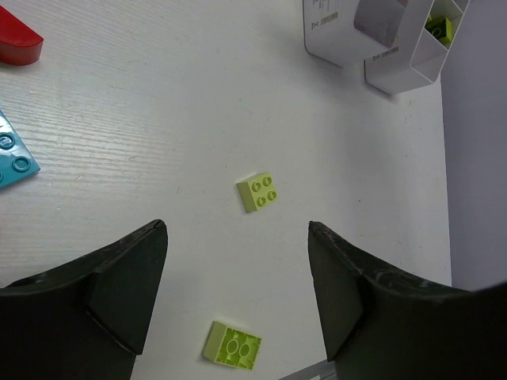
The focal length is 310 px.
Is the red lego seen at (20, 43) at a smaller or larger distance from the camera than the yellow lego seen at (257, 191)? Say closer or farther.
Answer:
closer
right or left: where does the red lego seen at (20, 43) have to go to get to the yellow lego seen at (257, 191)?
Answer:
right
In this photo, which way must the yellow lego seen at (257, 191) travel vertically to reach the red lego seen at (20, 43): up or down?
Answer:
up
